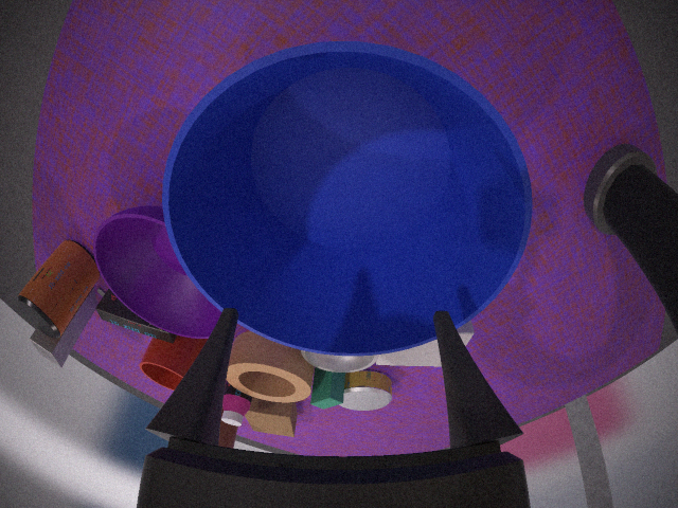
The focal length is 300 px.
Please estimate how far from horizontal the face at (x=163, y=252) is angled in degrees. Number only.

1

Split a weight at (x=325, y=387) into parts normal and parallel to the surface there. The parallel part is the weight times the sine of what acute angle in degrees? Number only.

90

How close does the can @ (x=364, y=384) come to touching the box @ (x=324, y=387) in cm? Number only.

0.9

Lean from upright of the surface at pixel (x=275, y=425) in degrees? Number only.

90

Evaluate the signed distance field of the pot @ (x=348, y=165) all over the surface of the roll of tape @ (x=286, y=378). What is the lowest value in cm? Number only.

13.9

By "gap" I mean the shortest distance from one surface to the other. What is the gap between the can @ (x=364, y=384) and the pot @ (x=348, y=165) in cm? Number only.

20.0

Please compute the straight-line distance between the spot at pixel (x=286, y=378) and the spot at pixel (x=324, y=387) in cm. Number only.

5.8

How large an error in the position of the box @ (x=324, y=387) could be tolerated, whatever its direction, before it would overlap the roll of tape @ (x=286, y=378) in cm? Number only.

0.5

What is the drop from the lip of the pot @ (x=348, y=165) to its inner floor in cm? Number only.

9.6

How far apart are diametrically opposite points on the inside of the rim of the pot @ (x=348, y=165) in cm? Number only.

17.9

